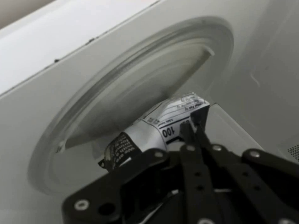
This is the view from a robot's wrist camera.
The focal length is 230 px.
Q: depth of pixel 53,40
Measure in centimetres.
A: about 12.2 centimetres
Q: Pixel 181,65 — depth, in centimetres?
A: about 23.0 centimetres
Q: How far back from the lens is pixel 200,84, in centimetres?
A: about 31.7 centimetres
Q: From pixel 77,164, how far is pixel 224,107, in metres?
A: about 0.307 metres
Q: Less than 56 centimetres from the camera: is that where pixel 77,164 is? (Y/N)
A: Y
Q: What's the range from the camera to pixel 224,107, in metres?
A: about 0.449 metres
